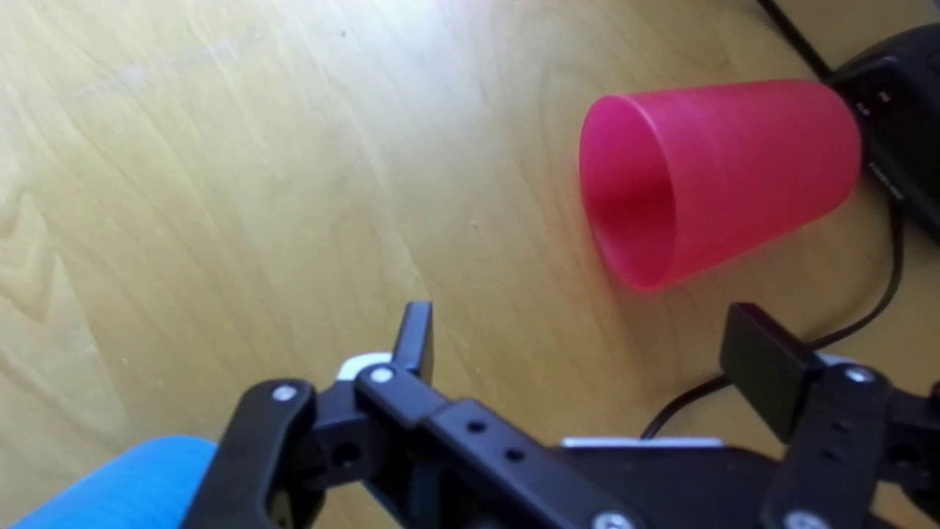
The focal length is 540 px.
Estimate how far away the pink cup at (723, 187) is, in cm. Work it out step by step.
Actual size ~ 6.2 cm
Edge pixels: (713, 86), (730, 258)
Apparent size = sqrt((730 - 713)**2 + (258 - 86)**2) = 173 px
Distance from the camera = focal length * actual size / apparent size = 540 * 6.2 / 173 = 19.4 cm
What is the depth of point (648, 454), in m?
0.094
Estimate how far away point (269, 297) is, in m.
0.237
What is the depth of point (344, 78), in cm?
24.7
